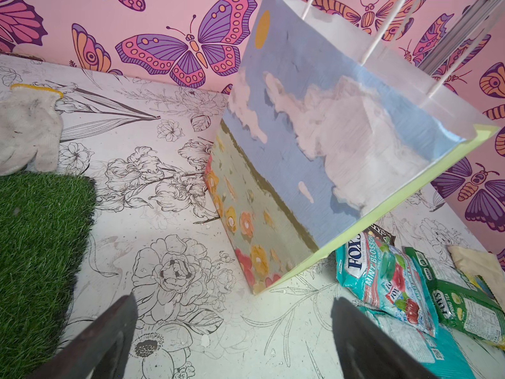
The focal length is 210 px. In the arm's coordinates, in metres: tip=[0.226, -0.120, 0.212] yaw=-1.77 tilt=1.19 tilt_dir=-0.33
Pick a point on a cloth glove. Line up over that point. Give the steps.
Cloth glove: at (16, 129)
Spot straight below the gripper: (181, 353)
Gap right in the image ≈ -0.296 m
Gap up in the image ≈ 0.260 m
Image right, in the arm's axes = (cos(yaw), sin(yaw)) = (cos(-1.77), sin(-1.77)) = (-0.198, -0.980)
Image up, in the arm's axes = (-sin(yaw), cos(yaw)) = (0.980, -0.198)
Move = gap right × image right + gap up × image up = -0.296 × (-0.198, -0.980) + 0.260 × (0.980, -0.198) = (0.313, 0.239) m
Target = tip + move = (0.226, -0.120) + (0.313, 0.239) = (0.539, 0.119) m
Length of the move = √(0.313² + 0.239²) = 0.394 m
Lined up before the move (within 0.02 m)? 0.394 ≥ 0.02, so no
